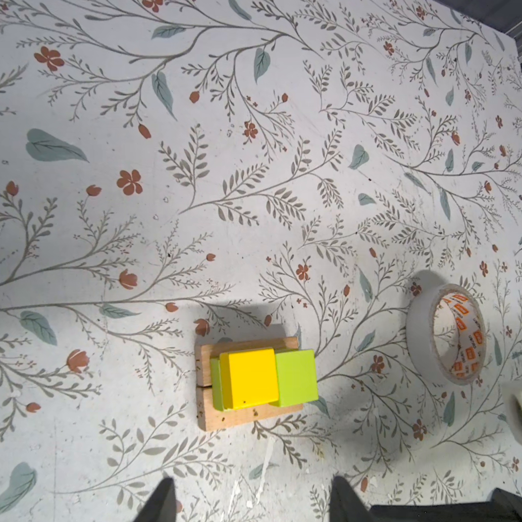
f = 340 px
- Numbering them 1 and 2 from the left in this photo, which gets number 1, the yellow block at pixel x=249, y=375 or the tape roll?
- the yellow block
- Taking x as the pixel column, increasing rightward, which object would argmin over x return: the tape roll or the green block at pixel x=297, y=362?
- the green block
- Does reaching the yellow block at pixel x=249, y=375 with the camera take a longer move than reaching the tape roll?
- no
